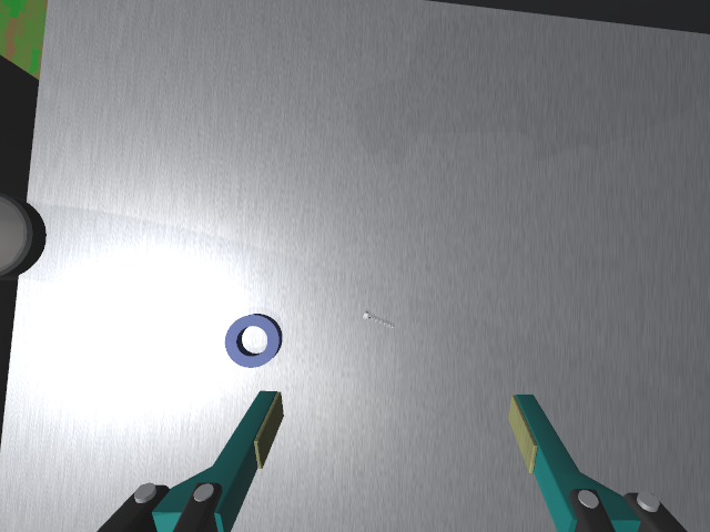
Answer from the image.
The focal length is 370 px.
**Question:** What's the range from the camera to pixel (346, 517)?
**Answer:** Estimated at 0.416 metres.

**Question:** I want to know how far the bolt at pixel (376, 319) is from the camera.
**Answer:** I'd estimate 0.423 metres.

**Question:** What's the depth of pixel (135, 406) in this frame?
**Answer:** Estimated at 0.426 metres.

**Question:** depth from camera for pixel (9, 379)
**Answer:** I'd estimate 0.429 metres.

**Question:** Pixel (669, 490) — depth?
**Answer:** I'd estimate 0.413 metres.

